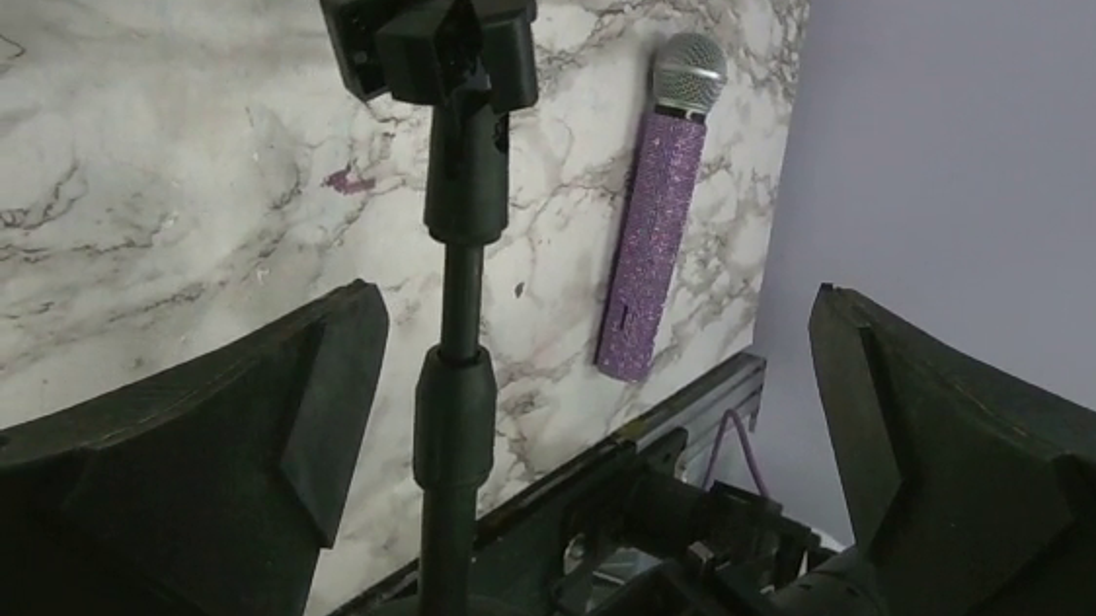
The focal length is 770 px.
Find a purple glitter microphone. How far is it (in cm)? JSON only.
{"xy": [691, 65], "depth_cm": 49.7}
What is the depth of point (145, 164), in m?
0.242
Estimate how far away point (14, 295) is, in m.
0.218
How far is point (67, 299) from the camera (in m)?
0.230
